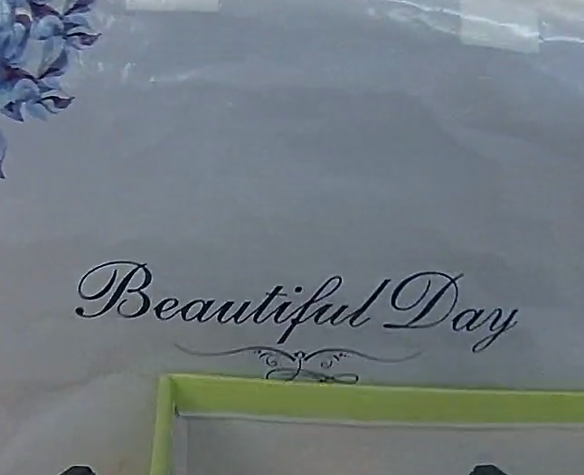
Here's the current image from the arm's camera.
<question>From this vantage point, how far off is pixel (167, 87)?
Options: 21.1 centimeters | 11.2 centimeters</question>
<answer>21.1 centimeters</answer>
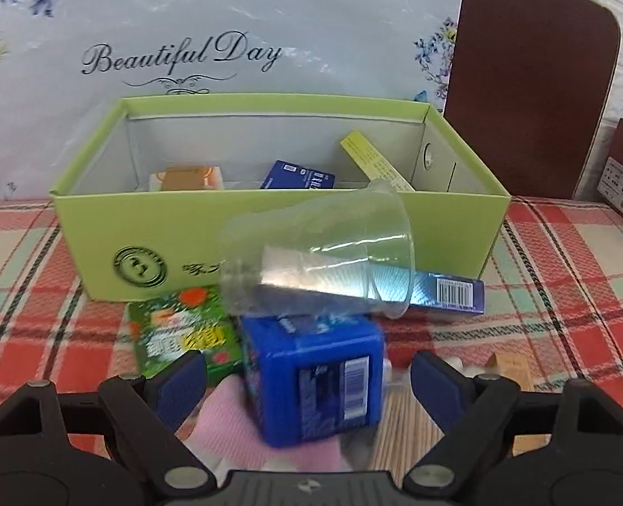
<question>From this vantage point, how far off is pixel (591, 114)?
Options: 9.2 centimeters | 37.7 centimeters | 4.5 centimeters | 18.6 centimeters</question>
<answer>37.7 centimeters</answer>
